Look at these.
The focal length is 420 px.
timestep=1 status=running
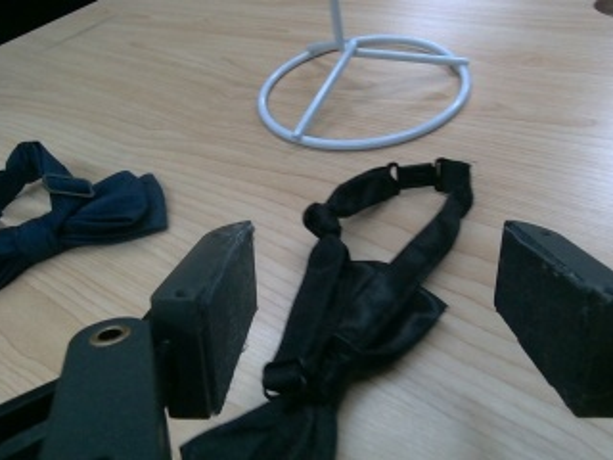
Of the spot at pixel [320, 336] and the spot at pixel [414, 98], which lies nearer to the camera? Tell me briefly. Going with the spot at pixel [320, 336].
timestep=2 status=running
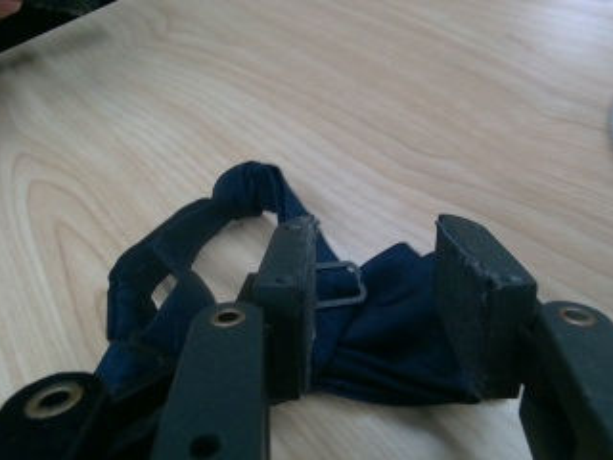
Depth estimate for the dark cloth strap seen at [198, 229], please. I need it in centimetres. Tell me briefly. About 14.9 cm.
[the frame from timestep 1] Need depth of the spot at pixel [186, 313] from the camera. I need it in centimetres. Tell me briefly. Maybe 6.9 cm.
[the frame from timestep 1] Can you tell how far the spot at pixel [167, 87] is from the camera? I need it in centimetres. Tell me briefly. It's 32.4 cm away.
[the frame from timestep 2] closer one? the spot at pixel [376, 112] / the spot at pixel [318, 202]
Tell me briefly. the spot at pixel [318, 202]
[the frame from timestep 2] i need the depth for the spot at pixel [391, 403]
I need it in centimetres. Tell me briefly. I'd estimate 10.9 cm.
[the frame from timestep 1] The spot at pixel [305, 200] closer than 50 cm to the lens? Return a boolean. True
